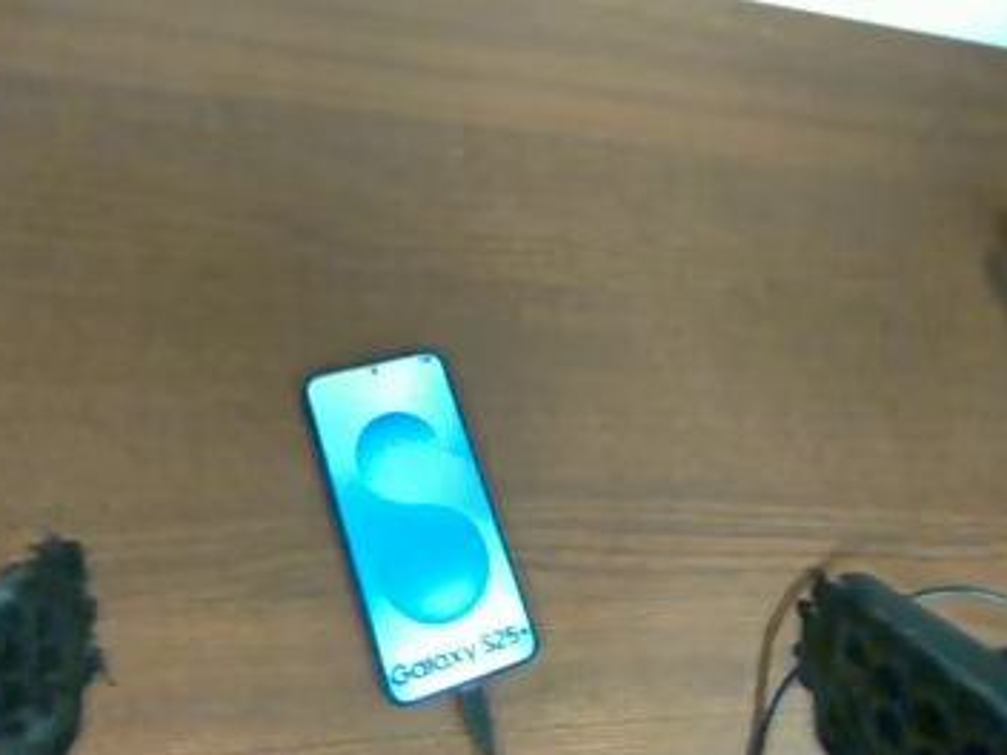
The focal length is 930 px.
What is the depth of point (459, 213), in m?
0.539
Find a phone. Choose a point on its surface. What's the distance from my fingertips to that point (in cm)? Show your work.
Where the fingertips would meet: at (455, 616), depth ≈ 9.5 cm
Phone: at (441, 596), depth ≈ 43.4 cm
Ahead = object depth - fingertip depth = 43.4 - 9.5 = 33.9 cm
Right of the fingertips ≈ -1.0 cm
Down from the fingertips ≈ 11.1 cm
Total distance = √(ahead² + right² + down²) = √(33.9² + (-1.0)² + 11.1²) = 35.7 cm
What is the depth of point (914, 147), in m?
0.690
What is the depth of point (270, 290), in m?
0.482
